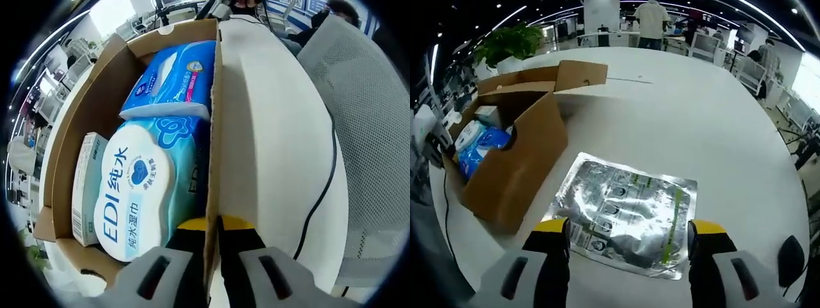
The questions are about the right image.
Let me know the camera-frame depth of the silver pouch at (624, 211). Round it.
15 centimetres

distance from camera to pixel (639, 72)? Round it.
40 centimetres

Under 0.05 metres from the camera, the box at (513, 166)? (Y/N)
N

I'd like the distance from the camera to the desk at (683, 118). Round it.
24 centimetres

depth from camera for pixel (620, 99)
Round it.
29 centimetres

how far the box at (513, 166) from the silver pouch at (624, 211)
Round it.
12 centimetres

